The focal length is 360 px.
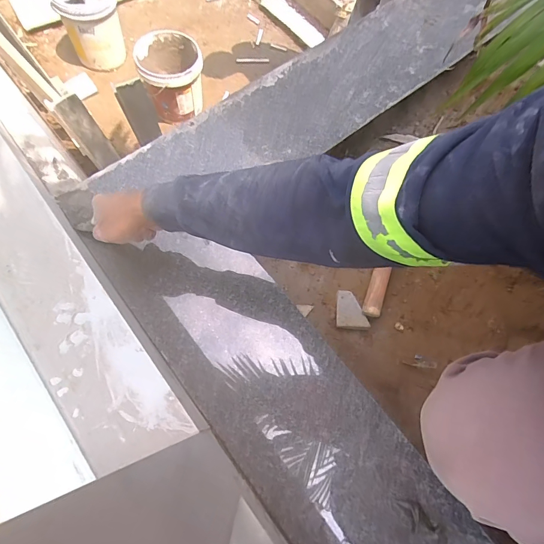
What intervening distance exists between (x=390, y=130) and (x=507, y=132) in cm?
62.5

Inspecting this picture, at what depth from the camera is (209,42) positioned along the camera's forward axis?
2290 millimetres

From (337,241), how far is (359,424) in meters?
0.29

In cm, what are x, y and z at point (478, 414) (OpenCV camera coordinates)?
(15.6, 10.7, 26.8)

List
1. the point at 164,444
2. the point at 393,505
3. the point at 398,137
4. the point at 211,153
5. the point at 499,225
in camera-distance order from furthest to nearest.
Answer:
the point at 398,137
the point at 211,153
the point at 393,505
the point at 164,444
the point at 499,225

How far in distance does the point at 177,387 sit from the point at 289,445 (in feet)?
0.57

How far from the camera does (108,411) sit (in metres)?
0.42

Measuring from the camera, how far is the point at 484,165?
200 mm

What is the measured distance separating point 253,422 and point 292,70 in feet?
2.15

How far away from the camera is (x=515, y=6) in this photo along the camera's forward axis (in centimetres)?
31.8

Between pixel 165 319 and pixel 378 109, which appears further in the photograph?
pixel 378 109

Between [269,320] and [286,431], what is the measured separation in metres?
0.15

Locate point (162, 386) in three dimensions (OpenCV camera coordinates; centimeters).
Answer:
(-13.2, 13.9, 43.1)

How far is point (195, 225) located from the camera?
394 mm

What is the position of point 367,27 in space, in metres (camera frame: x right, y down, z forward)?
(0.207, -0.528, 0.768)

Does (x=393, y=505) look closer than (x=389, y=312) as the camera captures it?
Yes

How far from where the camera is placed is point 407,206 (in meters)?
0.24

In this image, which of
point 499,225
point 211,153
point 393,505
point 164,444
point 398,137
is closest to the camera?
point 499,225

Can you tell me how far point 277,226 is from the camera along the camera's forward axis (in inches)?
13.88

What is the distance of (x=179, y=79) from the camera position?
5.884 ft

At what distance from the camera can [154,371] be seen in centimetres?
43.7

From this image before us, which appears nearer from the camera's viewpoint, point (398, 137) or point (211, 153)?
point (211, 153)

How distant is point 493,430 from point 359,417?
253 millimetres
